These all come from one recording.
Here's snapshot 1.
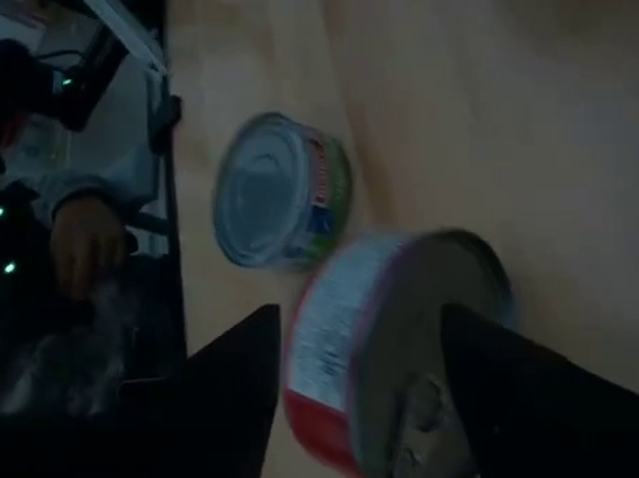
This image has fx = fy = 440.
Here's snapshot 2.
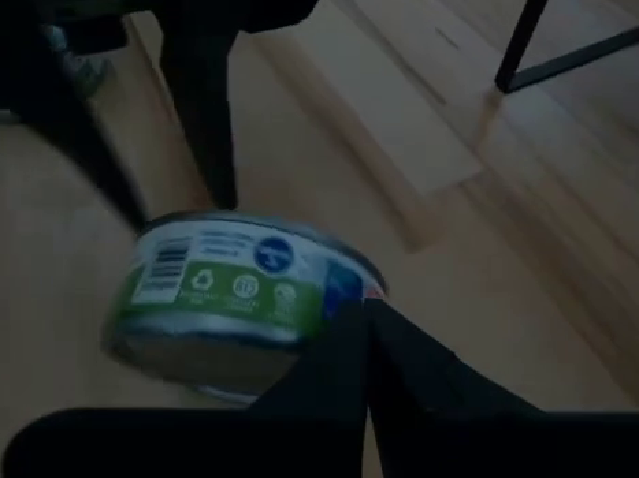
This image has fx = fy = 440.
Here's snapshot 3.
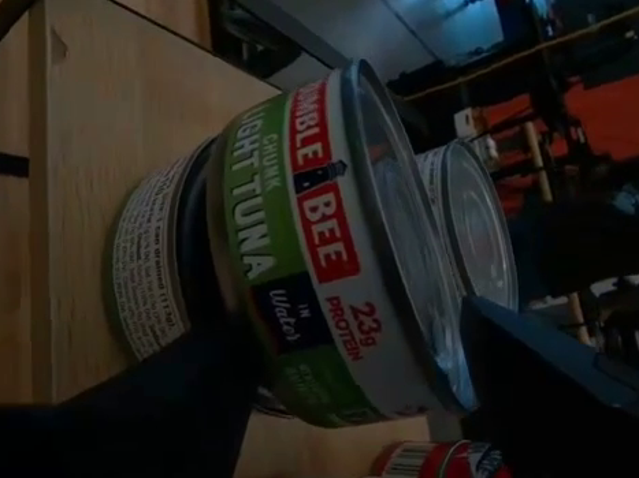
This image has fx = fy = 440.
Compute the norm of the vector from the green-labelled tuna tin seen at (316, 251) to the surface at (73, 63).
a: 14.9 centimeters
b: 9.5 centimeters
b: 9.5 centimeters
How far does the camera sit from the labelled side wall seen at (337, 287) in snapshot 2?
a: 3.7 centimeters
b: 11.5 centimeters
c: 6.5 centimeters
b: 11.5 centimeters
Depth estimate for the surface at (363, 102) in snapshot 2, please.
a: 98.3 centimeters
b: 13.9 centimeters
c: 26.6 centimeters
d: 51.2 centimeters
c: 26.6 centimeters
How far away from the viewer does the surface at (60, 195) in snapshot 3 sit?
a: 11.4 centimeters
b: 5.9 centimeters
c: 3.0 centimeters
a: 11.4 centimeters
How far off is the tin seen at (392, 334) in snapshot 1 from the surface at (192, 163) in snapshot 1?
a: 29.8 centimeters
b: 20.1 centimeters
a: 29.8 centimeters
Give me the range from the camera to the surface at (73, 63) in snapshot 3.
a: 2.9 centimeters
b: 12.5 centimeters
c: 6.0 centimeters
b: 12.5 centimeters
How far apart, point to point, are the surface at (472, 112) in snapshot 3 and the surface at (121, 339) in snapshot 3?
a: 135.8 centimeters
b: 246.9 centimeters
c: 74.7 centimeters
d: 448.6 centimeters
b: 246.9 centimeters
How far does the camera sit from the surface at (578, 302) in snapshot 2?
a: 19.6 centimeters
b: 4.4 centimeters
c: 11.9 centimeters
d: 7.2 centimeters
a: 19.6 centimeters
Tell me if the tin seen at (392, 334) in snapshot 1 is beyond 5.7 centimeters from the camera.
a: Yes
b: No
a: Yes
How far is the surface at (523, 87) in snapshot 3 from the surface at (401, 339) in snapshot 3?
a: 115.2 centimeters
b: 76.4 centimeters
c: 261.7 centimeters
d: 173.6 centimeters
c: 261.7 centimeters
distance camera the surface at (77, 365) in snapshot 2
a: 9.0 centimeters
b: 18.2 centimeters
b: 18.2 centimeters
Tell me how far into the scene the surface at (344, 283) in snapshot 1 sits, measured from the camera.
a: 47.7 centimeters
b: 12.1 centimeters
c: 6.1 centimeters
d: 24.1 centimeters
b: 12.1 centimeters
